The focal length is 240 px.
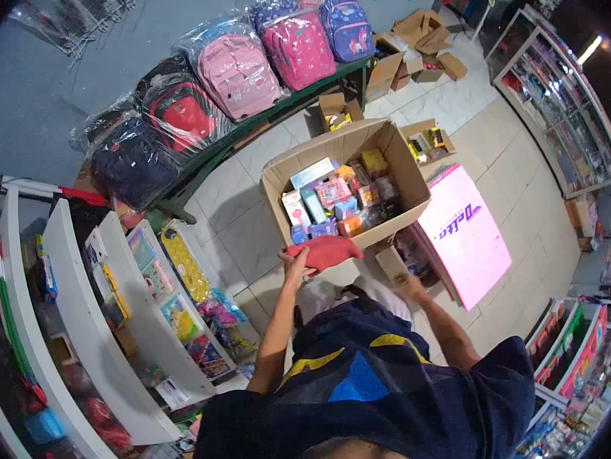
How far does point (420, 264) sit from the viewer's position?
1.24 meters

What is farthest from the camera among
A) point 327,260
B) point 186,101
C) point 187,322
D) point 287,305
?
point 187,322

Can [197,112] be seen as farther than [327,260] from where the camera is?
Yes

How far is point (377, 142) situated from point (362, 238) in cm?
39.3

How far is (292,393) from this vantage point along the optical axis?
0.26 metres

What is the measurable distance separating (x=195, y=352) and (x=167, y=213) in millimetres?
851

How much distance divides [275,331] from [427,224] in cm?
80.4

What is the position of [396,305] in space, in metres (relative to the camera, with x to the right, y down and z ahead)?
(0.235, 0.193, 0.554)

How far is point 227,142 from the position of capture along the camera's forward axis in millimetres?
1091

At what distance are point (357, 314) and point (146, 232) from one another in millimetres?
1092

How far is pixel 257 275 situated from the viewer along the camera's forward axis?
1.43 metres

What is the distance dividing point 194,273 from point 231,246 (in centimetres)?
33.2

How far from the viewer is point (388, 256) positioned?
1.12 metres

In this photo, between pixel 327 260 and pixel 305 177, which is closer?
pixel 327 260

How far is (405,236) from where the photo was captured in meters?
1.19

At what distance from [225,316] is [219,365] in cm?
29.2

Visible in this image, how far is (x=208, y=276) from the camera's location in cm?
136.0

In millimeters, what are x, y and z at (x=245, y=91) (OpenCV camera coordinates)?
(-252, -596, 868)

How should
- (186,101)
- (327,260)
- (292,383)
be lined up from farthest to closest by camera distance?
(186,101) > (327,260) > (292,383)

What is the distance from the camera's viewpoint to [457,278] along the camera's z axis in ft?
2.92

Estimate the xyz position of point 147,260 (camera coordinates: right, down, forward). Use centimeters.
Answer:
(-78.5, 15.3, 97.3)

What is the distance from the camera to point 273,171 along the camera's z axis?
727 millimetres
